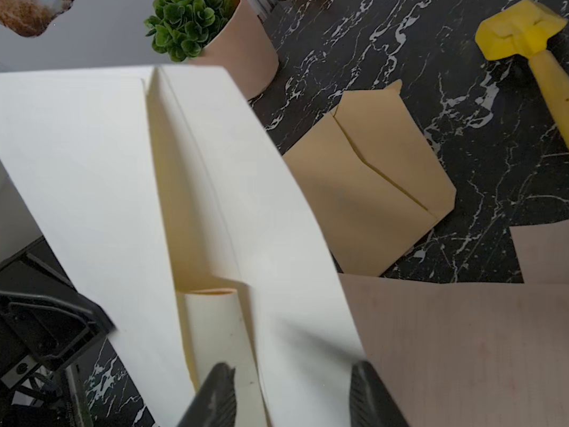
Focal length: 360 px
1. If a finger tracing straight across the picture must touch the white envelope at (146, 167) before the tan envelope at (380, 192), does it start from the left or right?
left
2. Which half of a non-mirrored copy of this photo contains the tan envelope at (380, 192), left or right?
right
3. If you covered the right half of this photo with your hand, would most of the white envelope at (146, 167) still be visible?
yes
